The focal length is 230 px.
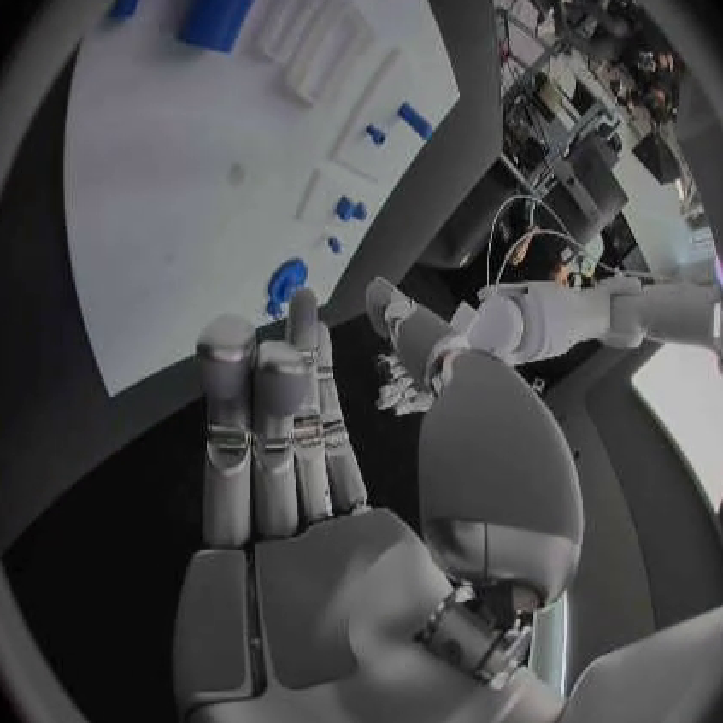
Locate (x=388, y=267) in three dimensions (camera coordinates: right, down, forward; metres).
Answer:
(0.074, -0.207, 0.608)

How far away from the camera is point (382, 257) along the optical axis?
0.52 metres

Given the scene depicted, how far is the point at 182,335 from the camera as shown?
0.711 feet

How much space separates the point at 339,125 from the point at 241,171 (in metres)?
0.10

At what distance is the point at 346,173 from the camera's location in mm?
233

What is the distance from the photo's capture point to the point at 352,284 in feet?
1.70

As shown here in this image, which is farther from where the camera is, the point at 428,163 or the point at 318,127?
the point at 428,163

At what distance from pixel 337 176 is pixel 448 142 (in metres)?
0.24

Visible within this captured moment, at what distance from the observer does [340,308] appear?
572mm

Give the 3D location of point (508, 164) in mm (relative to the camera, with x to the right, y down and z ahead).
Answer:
(712, -794, 840)

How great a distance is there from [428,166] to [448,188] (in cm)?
16.8

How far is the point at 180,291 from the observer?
18.1 cm

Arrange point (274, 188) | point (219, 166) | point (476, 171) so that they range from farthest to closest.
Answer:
point (476, 171)
point (274, 188)
point (219, 166)

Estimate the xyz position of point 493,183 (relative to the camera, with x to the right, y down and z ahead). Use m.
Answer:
(0.725, -0.813, 1.020)

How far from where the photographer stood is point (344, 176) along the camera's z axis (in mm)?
237

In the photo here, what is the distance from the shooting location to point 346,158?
211 mm

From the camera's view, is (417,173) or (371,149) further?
(417,173)

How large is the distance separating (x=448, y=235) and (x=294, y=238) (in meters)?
1.36

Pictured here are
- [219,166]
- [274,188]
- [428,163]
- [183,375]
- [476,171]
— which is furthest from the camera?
[476,171]

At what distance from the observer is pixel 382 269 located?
22.73 inches

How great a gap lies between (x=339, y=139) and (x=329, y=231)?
11.7 cm

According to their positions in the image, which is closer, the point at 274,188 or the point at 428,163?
the point at 274,188

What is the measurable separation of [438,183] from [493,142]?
19.7 centimetres
